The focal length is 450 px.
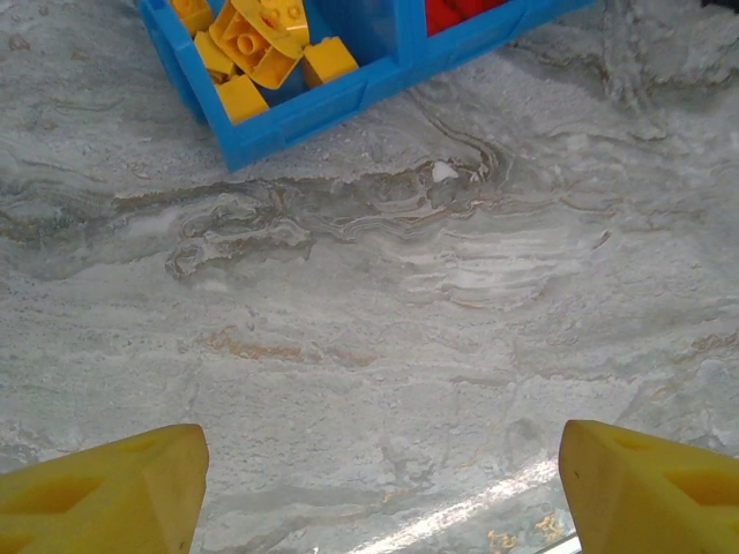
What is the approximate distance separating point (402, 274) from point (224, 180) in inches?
6.02

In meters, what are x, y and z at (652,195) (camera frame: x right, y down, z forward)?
(0.250, -0.074, 0.404)

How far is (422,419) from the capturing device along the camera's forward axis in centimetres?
32.7

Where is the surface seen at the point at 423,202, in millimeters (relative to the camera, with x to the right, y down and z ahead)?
(39, -61, 366)

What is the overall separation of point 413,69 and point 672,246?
0.893 ft

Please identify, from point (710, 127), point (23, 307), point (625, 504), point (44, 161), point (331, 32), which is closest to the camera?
point (625, 504)

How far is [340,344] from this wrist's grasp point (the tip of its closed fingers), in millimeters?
238

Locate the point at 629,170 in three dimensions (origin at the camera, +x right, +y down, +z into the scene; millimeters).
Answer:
(230, -97, 406)

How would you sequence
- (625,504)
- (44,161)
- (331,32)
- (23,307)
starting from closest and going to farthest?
(625,504), (23,307), (44,161), (331,32)

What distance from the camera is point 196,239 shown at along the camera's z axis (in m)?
0.33

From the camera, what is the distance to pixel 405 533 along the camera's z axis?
307 millimetres

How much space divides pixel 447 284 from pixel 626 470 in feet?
0.94

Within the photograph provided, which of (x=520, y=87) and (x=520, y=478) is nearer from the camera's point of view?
(x=520, y=478)

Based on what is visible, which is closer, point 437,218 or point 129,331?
point 129,331

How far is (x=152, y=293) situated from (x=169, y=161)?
0.334ft

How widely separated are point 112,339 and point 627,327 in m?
0.39

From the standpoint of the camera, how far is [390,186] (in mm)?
364

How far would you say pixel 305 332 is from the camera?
0.33 metres

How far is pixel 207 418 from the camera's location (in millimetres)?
304

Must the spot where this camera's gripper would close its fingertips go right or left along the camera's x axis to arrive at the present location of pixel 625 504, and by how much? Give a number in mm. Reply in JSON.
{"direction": "right", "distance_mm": 38}

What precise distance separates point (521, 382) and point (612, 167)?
214 millimetres

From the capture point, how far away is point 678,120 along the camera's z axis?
0.43 metres

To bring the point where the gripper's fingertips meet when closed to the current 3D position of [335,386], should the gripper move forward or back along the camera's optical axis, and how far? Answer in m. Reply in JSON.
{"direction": "forward", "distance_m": 0.229}

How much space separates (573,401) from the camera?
0.35 metres

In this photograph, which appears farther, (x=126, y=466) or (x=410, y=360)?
(x=410, y=360)

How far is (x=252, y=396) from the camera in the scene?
12.27 inches

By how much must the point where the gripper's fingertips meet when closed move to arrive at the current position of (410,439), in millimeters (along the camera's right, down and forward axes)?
(24, 80, 229)
